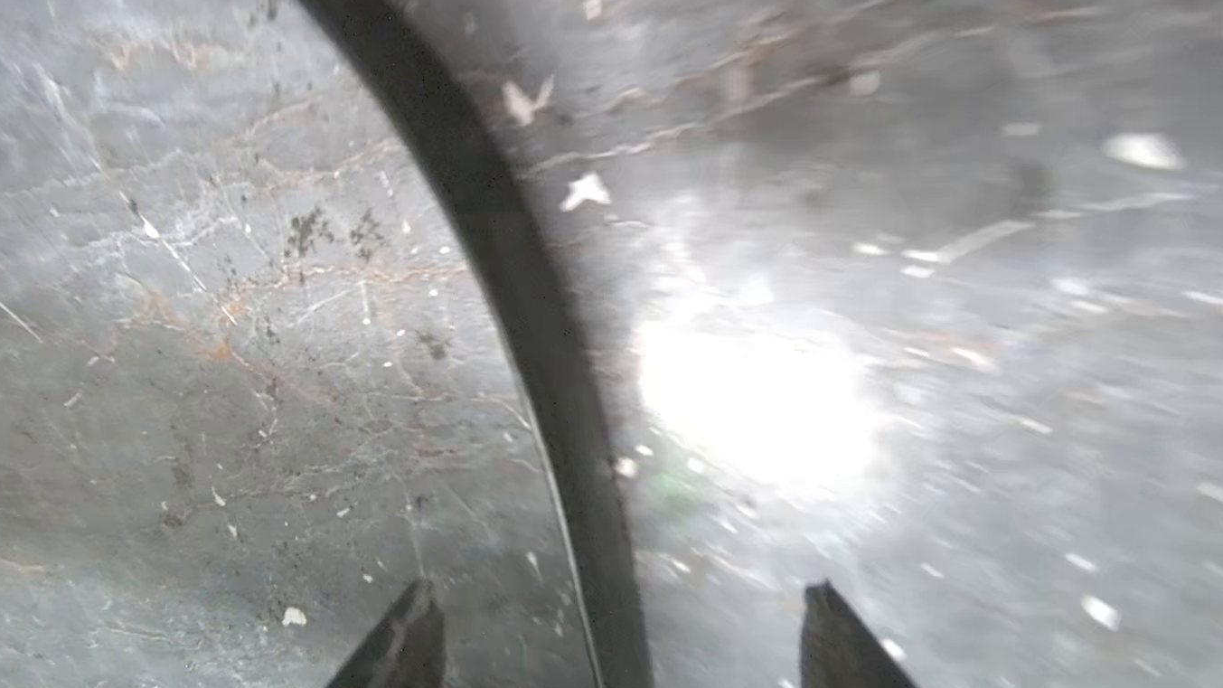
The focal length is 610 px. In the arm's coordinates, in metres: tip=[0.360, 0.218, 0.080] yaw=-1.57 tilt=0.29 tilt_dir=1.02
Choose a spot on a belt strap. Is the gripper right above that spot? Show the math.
Belt strap: at (527, 247)
Where the gripper would land: (700, 399)
Error right in the picture ≈ -0.044 m
Error up in the picture ≈ 0.035 m
Picture right, in the arm's axes = (cos(yaw), sin(yaw)) = (cos(-1.57), sin(-1.57)) = (0.001, -1.000)
Picture up, in the arm's axes = (-sin(yaw), cos(yaw)) = (1.000, 0.001)
Move = error right × picture right + error up × picture up = -0.044 × (0.001, -1.000) + 0.035 × (1.000, 0.001) = (0.035, 0.044) m
Target = tip + move = (0.360, 0.218) + (0.035, 0.044) = (0.395, 0.262) m
Length of the move = √(0.035² + 0.044²) = 0.056 m
Lined up (within 0.02 m)? 0.056 ≥ 0.02, so no
